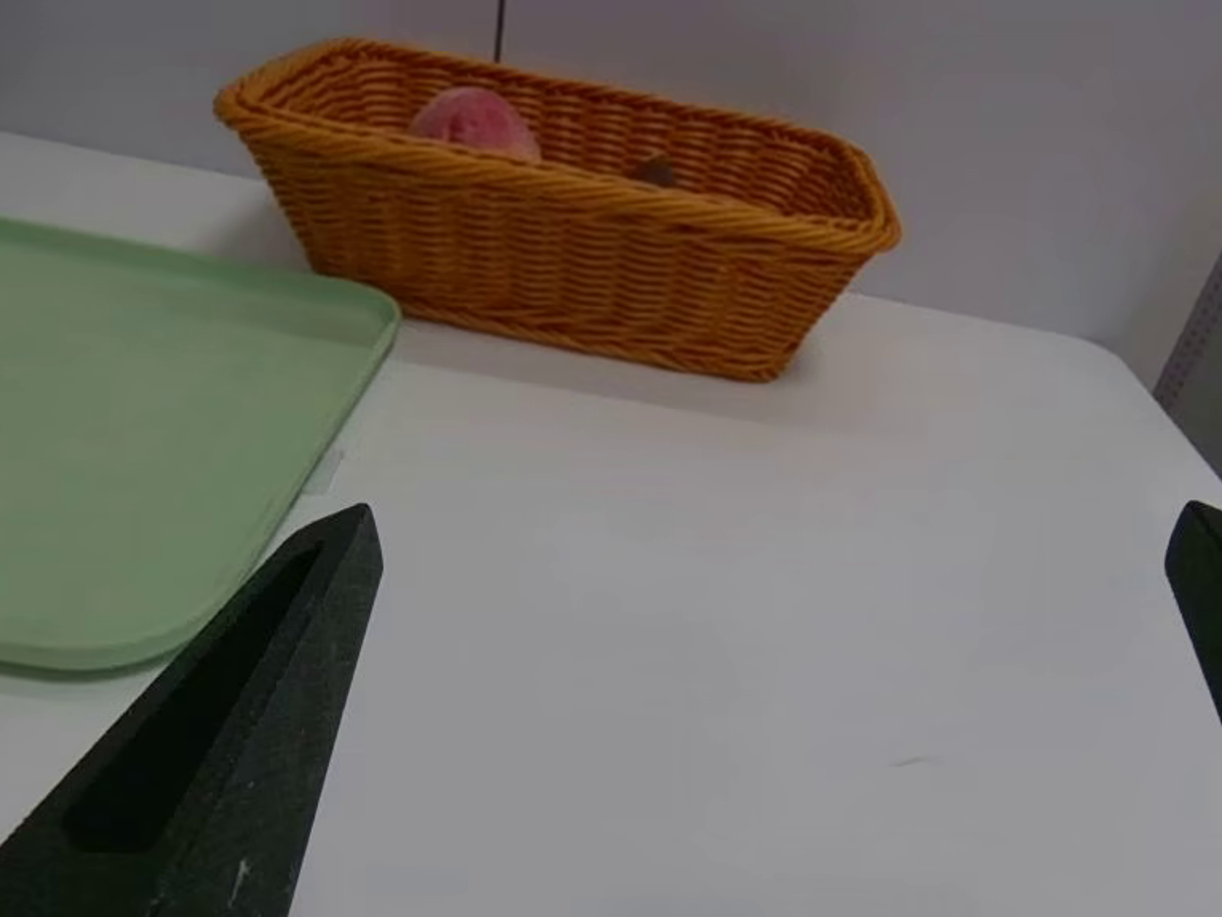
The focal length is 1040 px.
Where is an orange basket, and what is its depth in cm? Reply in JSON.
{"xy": [682, 277], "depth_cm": 44.6}
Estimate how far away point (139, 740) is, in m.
0.082
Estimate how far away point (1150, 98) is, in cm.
57.5
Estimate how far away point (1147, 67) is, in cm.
56.6
